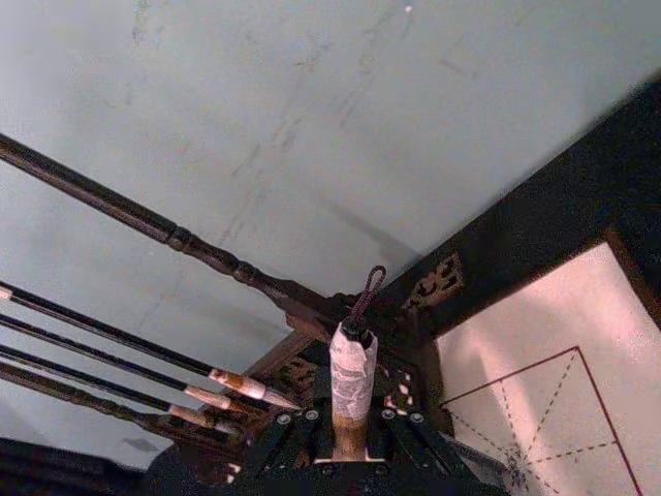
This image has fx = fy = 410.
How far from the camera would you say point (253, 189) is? The depth is 351 millimetres.
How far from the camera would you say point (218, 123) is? The depth is 309 millimetres.
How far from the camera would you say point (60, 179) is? The depth is 199 millimetres.
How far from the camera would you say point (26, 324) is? The depth is 283 millimetres.
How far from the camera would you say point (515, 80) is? The depth is 274 millimetres.
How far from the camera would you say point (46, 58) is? The depth is 280 millimetres.
